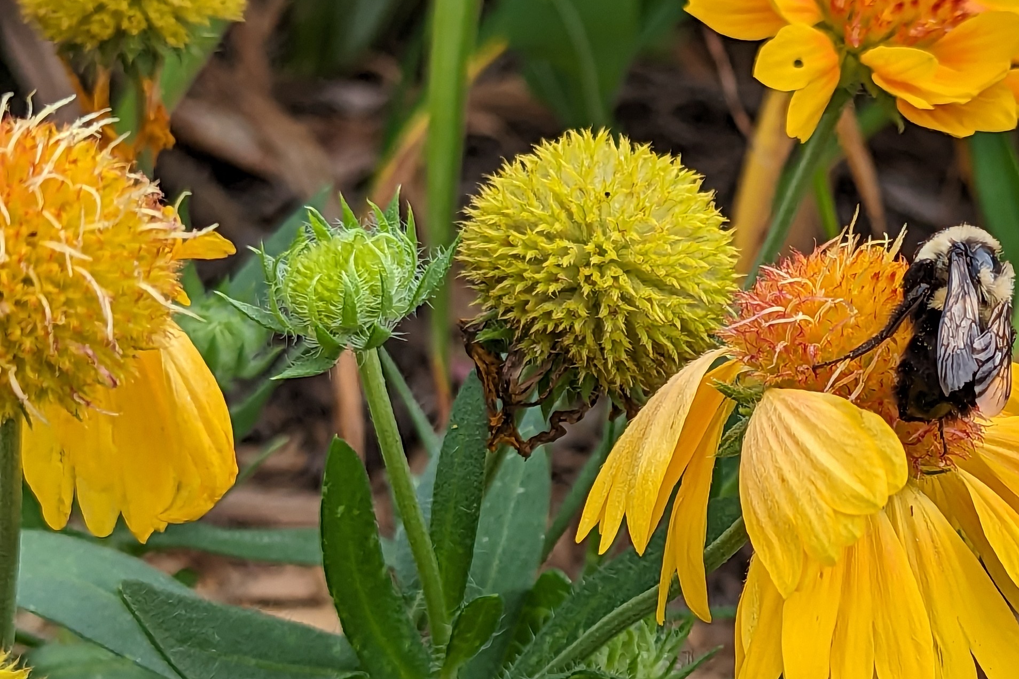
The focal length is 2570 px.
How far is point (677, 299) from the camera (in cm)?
23.1
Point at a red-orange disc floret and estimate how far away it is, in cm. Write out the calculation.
Position in the image: (835, 326)
Opposite edges: (766, 268), (959, 451)
Apparent span = √((959 - 766)² + (451 - 268)²) = 266 px
Real span ≈ 2.4 cm
Distance from the camera = focal length · real span / apparent span = 2570 · 2.4 / 266 = 23.2 cm
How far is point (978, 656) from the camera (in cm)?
22.9
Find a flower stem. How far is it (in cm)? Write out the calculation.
Position in the image: (406, 496)
Opposite edges: (365, 353), (441, 651)
Apparent span = √((441 - 365)² + (651 - 353)²) = 308 px
Real span ≈ 2.8 cm
Distance from the camera = focal length · real span / apparent span = 2570 · 2.8 / 308 = 23.4 cm
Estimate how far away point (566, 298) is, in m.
0.228
